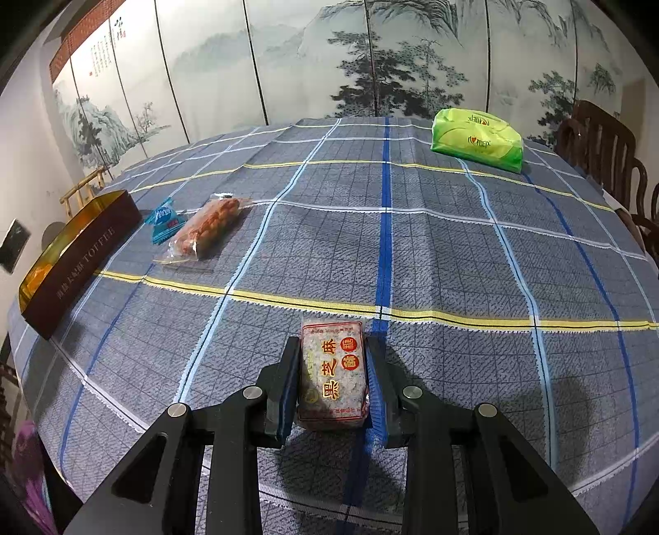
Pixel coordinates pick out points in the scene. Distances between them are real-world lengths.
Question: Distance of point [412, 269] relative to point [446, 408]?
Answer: 109 millimeters.

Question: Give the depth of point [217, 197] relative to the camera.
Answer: 248 millimeters.

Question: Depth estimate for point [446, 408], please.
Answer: 65 millimeters.

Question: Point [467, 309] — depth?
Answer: 136 millimeters.

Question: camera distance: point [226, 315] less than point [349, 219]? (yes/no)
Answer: Yes.

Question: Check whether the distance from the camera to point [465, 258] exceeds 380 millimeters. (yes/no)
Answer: No.

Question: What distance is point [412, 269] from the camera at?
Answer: 162 millimeters.

